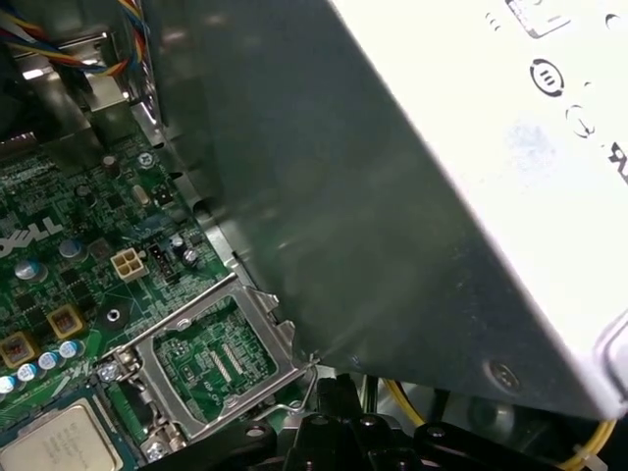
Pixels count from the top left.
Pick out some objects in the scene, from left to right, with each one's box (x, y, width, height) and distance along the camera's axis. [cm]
1. multicolored wire bundle: [0, 0, 146, 76]; 13.0 cm
2. green motherboard: [0, 130, 276, 312]; 16.3 cm
3. metal cpu socket bracket: [103, 273, 209, 169]; 15.7 cm
4. yellow cable: [384, 380, 41, 47]; 15.6 cm
5. yellow cable: [558, 420, 58, 51]; 12.5 cm

